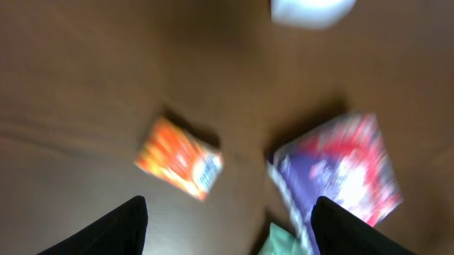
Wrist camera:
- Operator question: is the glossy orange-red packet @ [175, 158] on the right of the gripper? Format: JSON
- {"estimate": false}
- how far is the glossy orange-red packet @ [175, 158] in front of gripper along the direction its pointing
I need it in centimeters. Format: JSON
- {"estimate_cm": 11.5}
